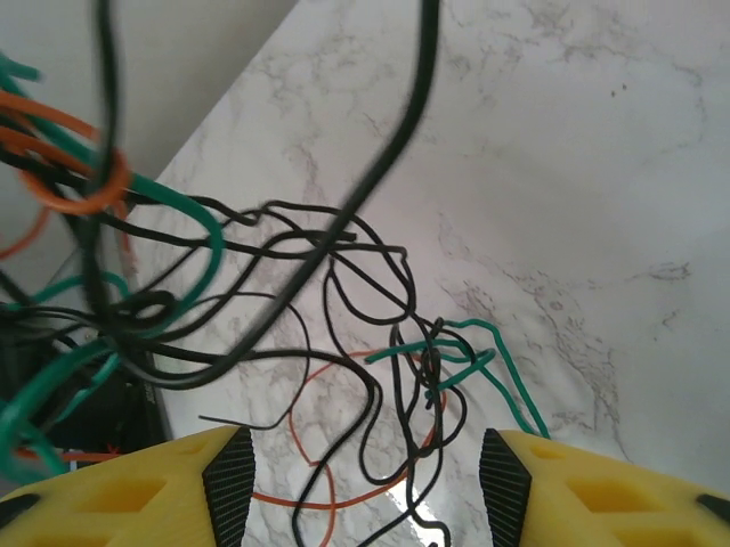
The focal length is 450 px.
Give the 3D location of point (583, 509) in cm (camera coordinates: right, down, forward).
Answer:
(3.0, 3.2, 6.1)

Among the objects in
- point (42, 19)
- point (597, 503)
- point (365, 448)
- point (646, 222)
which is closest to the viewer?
point (597, 503)

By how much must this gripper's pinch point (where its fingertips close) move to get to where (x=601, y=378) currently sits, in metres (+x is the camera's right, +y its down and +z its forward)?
(0.092, 0.004, 0.082)

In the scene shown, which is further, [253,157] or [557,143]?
[253,157]

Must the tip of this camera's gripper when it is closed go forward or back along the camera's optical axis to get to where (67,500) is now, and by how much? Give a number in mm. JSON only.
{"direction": "back", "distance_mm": 30}

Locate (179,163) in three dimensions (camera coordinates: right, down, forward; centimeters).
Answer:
(-20.4, -12.5, 49.3)

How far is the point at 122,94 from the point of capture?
1.647 ft

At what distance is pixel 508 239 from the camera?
22.3cm

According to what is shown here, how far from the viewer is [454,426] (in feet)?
0.66

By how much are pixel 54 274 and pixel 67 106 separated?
226 millimetres

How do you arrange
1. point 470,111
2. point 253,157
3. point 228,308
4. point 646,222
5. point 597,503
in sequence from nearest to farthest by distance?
point 597,503 < point 646,222 < point 470,111 < point 228,308 < point 253,157

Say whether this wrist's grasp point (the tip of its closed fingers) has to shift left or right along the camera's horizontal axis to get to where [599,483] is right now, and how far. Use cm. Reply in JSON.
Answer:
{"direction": "right", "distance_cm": 3.7}

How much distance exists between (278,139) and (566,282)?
27.9 cm

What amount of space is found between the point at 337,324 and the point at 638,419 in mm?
158

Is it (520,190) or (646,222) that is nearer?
(646,222)

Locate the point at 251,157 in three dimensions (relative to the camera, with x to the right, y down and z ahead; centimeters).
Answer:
(-10.2, -10.8, 40.5)

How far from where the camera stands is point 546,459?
0.244 feet

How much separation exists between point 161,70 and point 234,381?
39.5 centimetres

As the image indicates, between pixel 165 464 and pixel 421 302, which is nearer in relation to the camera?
pixel 165 464

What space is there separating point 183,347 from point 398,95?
25.0 cm

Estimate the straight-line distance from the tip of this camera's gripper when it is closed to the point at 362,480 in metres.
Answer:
0.14

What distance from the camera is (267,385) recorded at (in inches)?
11.09

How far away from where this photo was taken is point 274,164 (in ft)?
1.24

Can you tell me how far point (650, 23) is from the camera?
22.2cm

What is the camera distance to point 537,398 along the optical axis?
18.6 cm

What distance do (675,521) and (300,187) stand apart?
12.42 inches

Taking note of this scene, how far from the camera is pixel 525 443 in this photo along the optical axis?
0.265ft
